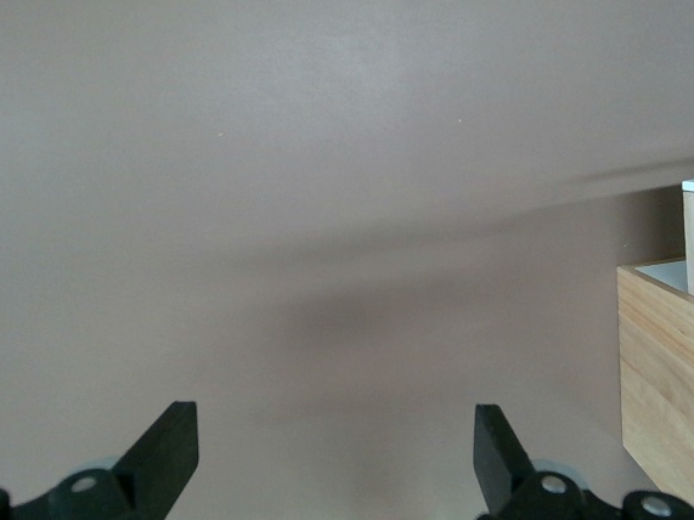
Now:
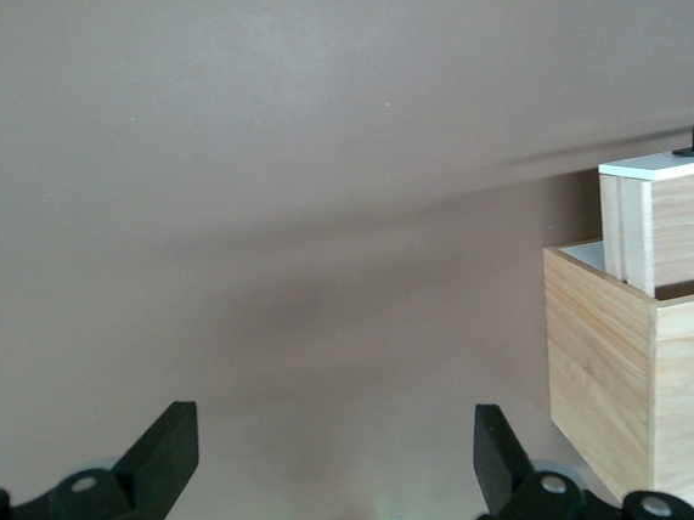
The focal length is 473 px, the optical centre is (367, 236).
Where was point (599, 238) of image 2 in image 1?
[682, 258]
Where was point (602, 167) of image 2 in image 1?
[686, 183]
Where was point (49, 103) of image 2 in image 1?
[148, 121]
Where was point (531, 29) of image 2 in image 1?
[609, 44]
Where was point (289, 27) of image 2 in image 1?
[367, 47]
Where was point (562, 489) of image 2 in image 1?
on the gripper
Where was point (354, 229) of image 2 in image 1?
[423, 242]
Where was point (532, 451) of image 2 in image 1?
[602, 478]
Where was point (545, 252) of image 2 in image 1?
[619, 270]
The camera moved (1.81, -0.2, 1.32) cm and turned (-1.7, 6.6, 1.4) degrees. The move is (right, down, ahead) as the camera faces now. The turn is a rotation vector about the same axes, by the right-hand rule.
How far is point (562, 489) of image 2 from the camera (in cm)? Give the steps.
Same point in image 1: it moves with the camera, so can't triangulate
Depth by eye ≈ 10.1 cm
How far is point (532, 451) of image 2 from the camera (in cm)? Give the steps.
Same point in image 1: (602, 478)
Lens distortion: small
With the camera's turn undone = (602, 478) rotated by (1.7, -6.6, -1.4) degrees = (540, 445)
Shift in x = 540 - 532 = 8 px, too small to triangulate
Depth by eye ≈ 67.7 cm
